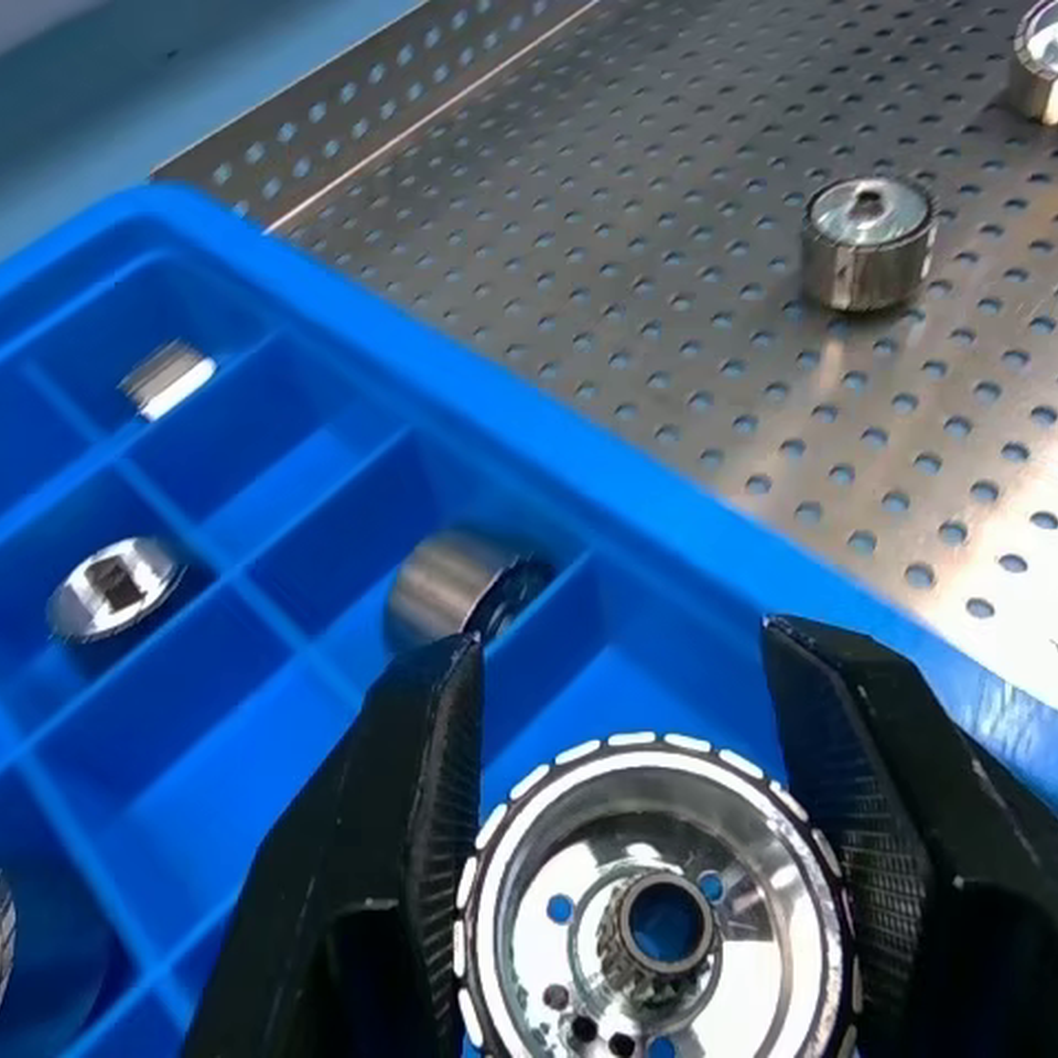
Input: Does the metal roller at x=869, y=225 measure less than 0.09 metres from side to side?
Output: yes
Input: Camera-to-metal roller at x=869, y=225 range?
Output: 0.262 metres
